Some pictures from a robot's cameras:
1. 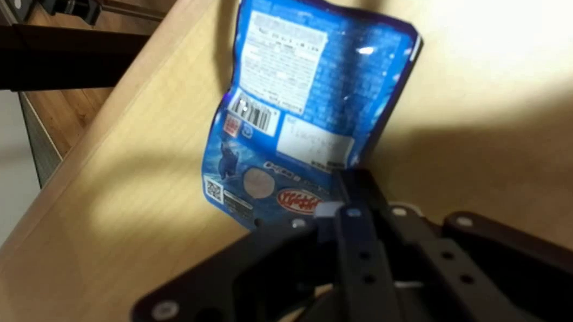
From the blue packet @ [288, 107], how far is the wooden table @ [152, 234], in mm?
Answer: 146 millimeters
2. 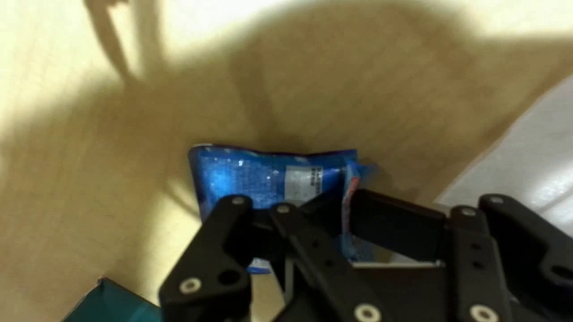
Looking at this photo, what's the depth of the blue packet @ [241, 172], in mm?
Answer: 149 millimeters
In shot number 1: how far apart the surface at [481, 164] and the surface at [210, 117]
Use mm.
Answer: 139 millimeters
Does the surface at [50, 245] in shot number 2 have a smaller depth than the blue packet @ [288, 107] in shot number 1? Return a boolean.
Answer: false
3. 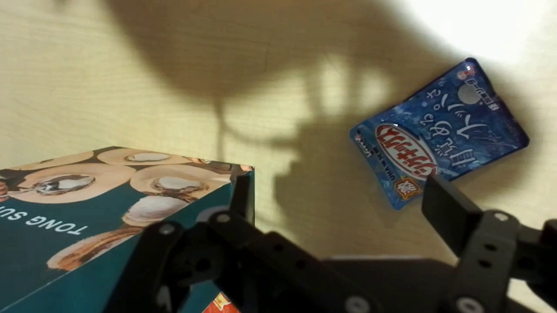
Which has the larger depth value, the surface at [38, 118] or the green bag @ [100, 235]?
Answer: the surface at [38, 118]
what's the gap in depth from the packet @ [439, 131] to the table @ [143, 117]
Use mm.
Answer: 125 millimeters
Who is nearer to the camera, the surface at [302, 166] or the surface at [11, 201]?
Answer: the surface at [11, 201]
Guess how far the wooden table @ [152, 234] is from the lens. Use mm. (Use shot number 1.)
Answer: 265 millimeters
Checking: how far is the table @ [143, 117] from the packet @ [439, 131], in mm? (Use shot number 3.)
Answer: 335 millimeters
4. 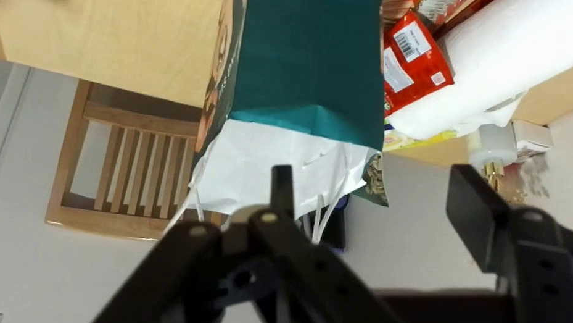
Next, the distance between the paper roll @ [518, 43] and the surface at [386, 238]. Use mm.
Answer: 878 millimeters
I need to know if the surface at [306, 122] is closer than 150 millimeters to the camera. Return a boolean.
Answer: false
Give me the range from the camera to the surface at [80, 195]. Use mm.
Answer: 1275 millimeters
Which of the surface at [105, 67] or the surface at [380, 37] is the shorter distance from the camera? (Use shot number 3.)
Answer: the surface at [380, 37]
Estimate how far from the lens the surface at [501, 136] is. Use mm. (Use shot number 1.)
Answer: 153 millimeters
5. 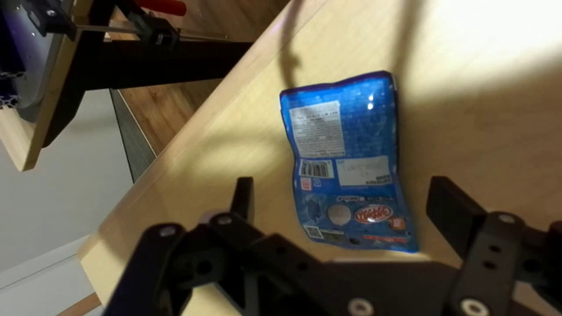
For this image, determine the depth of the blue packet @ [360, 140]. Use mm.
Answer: 201 millimeters
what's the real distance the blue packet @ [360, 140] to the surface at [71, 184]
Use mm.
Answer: 1590 millimeters
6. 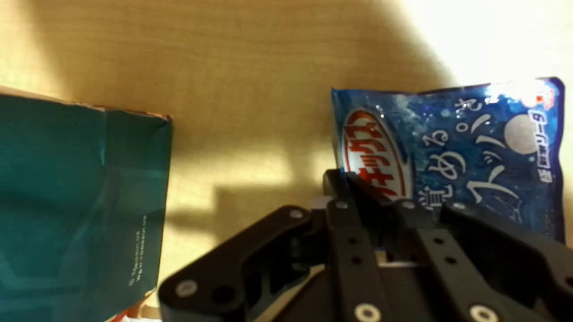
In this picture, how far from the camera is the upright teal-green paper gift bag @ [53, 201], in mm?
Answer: 125 millimeters
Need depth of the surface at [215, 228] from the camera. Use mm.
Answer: 207 millimeters
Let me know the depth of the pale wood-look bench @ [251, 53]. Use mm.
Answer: 195 millimeters
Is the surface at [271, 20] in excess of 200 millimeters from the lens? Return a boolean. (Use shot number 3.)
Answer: true
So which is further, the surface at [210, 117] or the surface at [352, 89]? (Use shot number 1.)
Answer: the surface at [210, 117]
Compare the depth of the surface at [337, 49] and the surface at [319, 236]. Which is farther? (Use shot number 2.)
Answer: the surface at [337, 49]
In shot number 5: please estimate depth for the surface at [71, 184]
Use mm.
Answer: 1437 millimeters
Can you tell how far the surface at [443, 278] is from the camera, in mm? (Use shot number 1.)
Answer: 90 millimeters
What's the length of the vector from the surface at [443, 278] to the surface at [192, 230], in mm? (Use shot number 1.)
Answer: 182 millimeters
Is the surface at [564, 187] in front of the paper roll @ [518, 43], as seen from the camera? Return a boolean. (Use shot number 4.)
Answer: false
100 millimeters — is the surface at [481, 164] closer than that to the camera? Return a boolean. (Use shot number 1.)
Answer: false
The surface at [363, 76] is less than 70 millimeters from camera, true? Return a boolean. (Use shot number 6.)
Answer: false
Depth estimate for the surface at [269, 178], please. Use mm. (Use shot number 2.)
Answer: 147 millimeters
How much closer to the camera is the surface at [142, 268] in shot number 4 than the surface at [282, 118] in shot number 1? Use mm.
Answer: 77 millimeters
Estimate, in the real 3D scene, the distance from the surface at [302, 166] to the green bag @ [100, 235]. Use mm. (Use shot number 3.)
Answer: 199 millimeters
